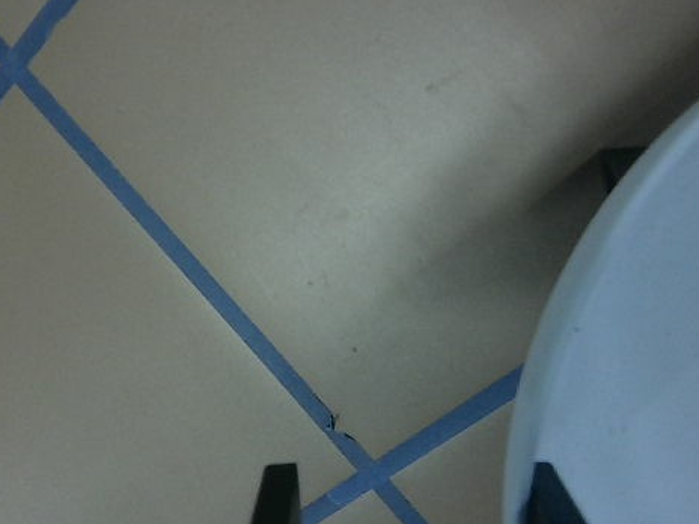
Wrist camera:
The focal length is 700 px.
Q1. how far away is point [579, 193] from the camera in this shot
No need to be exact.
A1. Point [579, 193] sits about 10 in away.

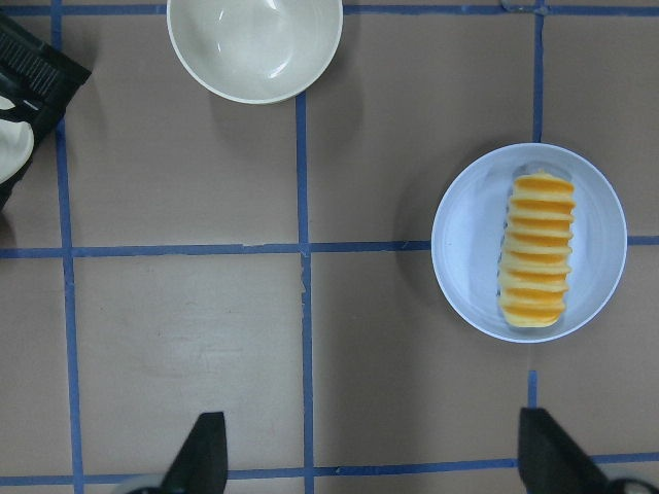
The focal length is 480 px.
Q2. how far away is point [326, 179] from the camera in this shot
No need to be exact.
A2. Point [326, 179] sits about 19 in away.

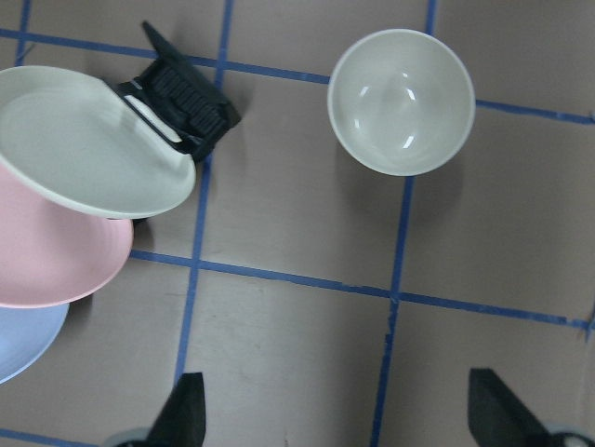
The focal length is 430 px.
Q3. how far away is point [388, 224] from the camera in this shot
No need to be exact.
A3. Point [388, 224] sits about 20 in away.

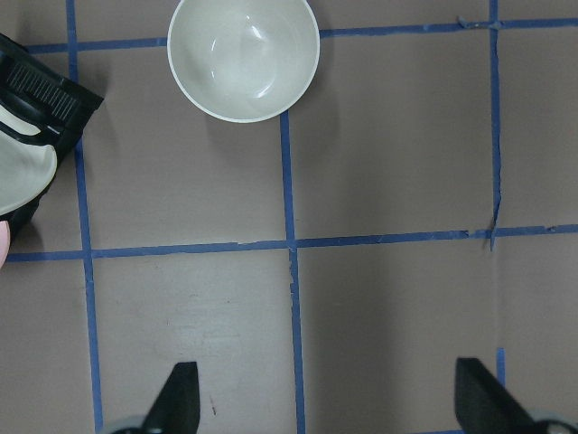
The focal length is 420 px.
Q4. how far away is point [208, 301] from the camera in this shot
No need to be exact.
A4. Point [208, 301] sits about 19 in away.

